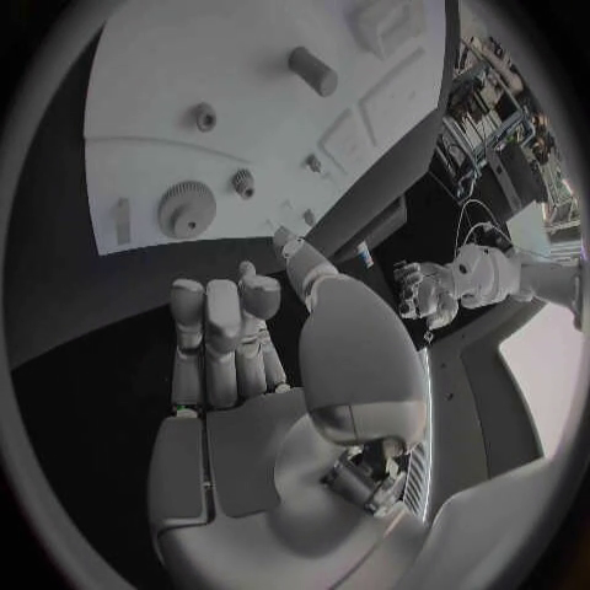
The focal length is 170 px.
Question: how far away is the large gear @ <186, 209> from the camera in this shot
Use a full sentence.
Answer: The estimated depth of the large gear @ <186, 209> from the camera is 130 mm.

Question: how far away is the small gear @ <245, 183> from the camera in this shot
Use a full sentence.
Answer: The estimated depth of the small gear @ <245, 183> from the camera is 150 mm.

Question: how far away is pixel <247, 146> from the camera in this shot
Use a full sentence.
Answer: The estimated depth of pixel <247, 146> from the camera is 122 mm.

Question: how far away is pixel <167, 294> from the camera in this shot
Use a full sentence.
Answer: The estimated depth of pixel <167, 294> from the camera is 250 mm.

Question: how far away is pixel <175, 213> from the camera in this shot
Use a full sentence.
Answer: The estimated depth of pixel <175, 213> from the camera is 126 mm.

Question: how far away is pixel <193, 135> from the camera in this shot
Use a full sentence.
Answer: The estimated depth of pixel <193, 135> from the camera is 82 mm.

